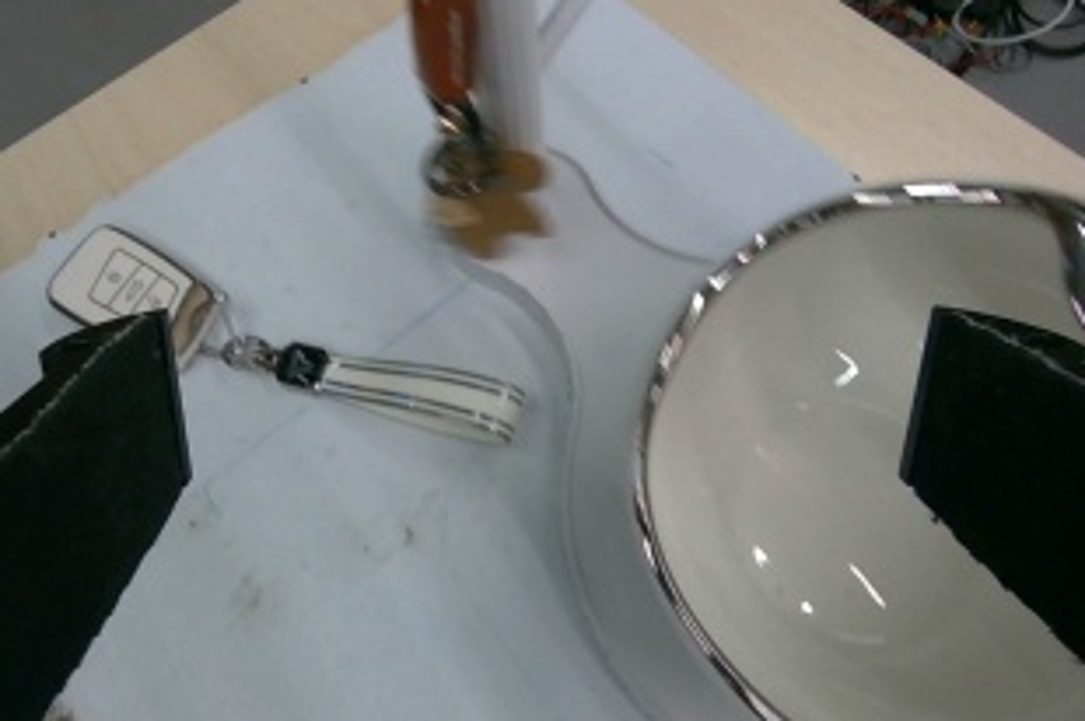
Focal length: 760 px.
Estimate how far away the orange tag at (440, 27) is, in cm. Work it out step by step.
Real size ≈ 1.4 cm
Edge pixels: (415, 30), (474, 24)
Size in pixels = √((474 − 415)² + (30 − 24)²) = 59 px
Depth = focal length × real size / size in pixels = 760 × 1.4 / 59 = 18.0 cm
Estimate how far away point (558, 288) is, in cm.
26.6
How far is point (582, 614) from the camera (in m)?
0.233
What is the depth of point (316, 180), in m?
0.317
